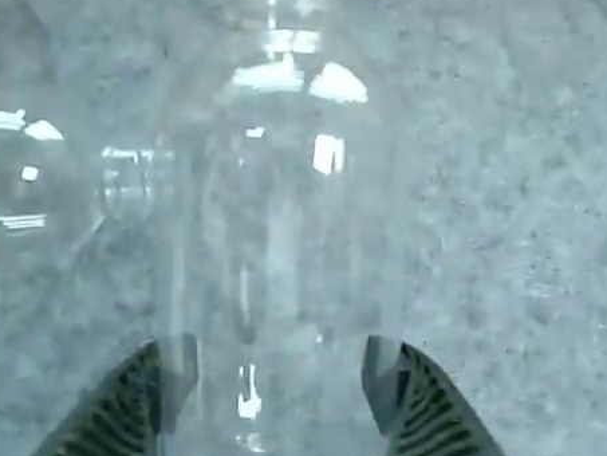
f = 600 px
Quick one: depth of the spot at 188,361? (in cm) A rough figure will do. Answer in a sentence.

Seen from the camera, the spot at 188,361 lies at a depth of 13 cm.

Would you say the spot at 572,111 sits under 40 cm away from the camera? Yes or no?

yes

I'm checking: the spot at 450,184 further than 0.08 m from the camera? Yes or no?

yes

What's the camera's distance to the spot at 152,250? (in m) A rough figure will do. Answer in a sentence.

The spot at 152,250 lies at roughly 0.15 m from the camera.

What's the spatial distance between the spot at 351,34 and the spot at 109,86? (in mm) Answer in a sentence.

The estimated distance from the spot at 109,86 to the spot at 351,34 is 81 mm.

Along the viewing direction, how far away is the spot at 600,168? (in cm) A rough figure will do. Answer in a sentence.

From the lens, the spot at 600,168 is about 20 cm away.

